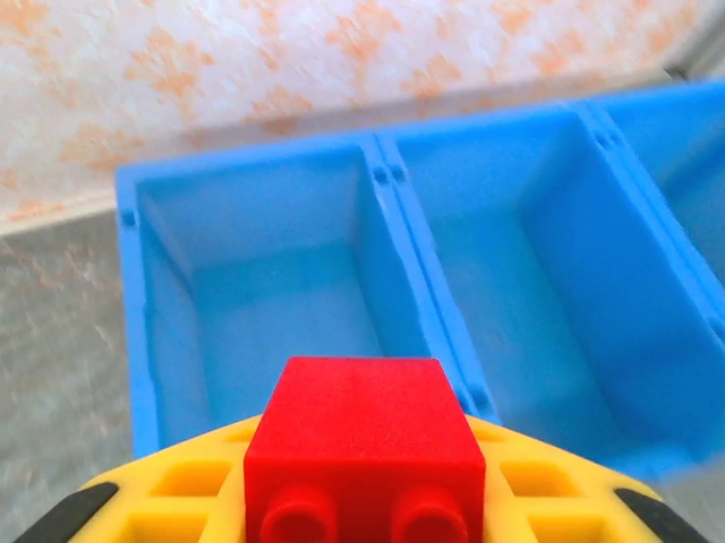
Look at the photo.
camera range gap point x=282, y=25 over point x=176, y=396 = 7.9 cm
point x=360, y=505 depth value = 5.9 cm
point x=276, y=251 observed depth = 35.6 cm
real distance point x=176, y=396 to point x=274, y=129 = 24.8 cm
depth reading for point x=263, y=118 = 37.7 cm
point x=274, y=129 z-depth = 39.0 cm
viewer distance to point x=519, y=20 = 38.9 cm
